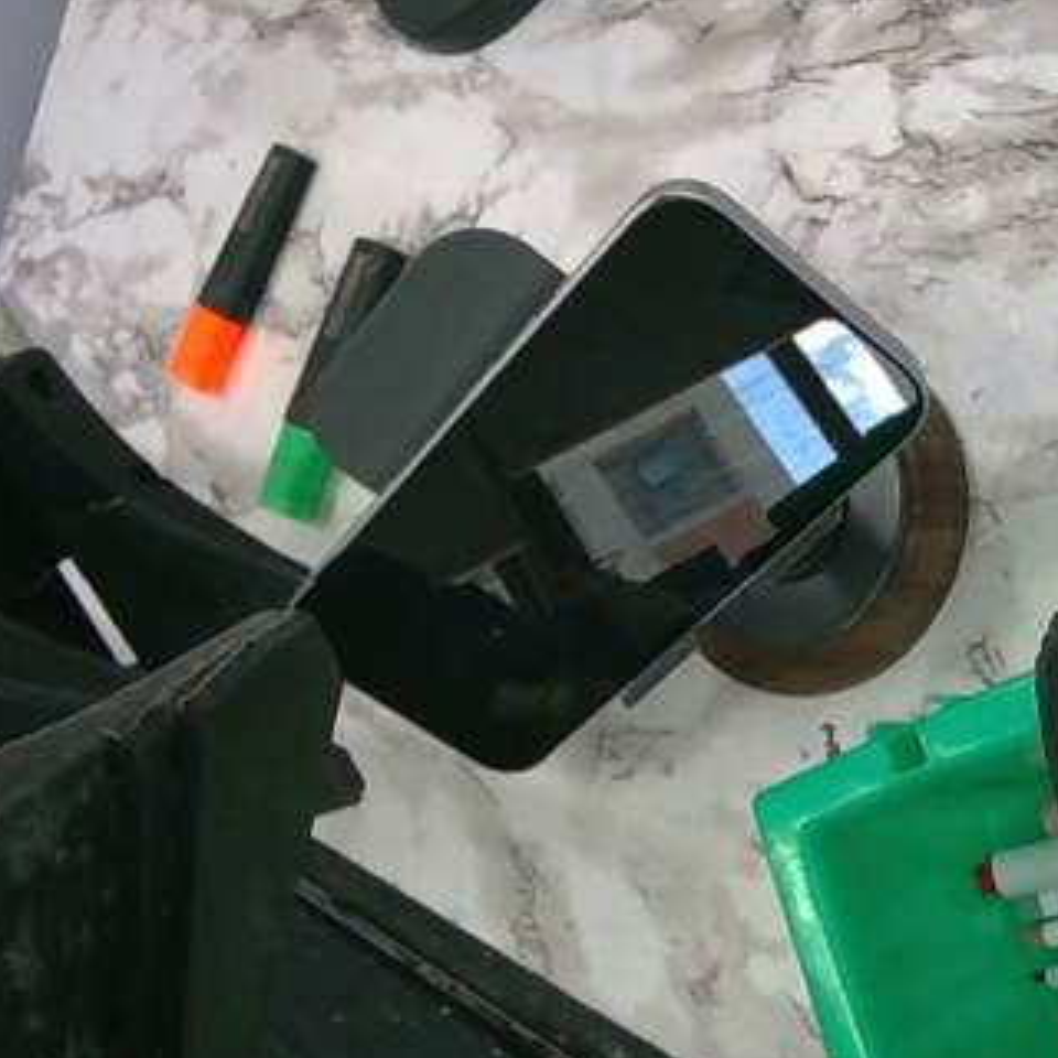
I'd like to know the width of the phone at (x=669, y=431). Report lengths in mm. 72
